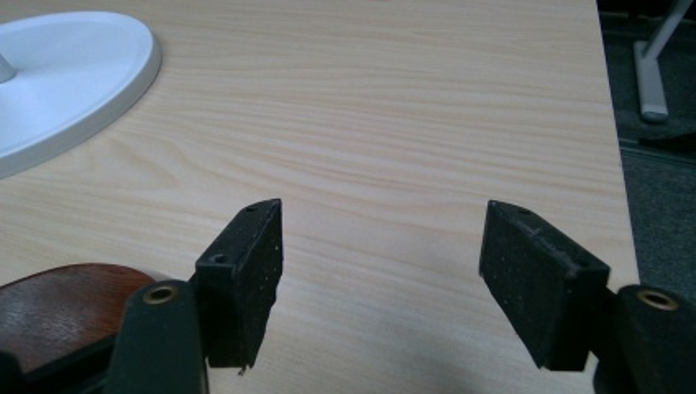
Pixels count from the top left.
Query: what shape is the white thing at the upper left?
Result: round, flat disc
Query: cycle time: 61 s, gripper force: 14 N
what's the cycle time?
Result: The cycle time is 61 s.
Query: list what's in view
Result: A light wood table, a white disc-like base, part of a dark brown wooden item, black gripper jaws, and a grey metal leg over a dark floor.
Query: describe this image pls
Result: A black two-jaw gripper is open over a pale wood-grain tabletop, with a round white base at upper left, a brown wooden object at lower left, and dark floor on the right.
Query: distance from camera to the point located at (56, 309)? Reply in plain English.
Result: 0.139 metres or so.
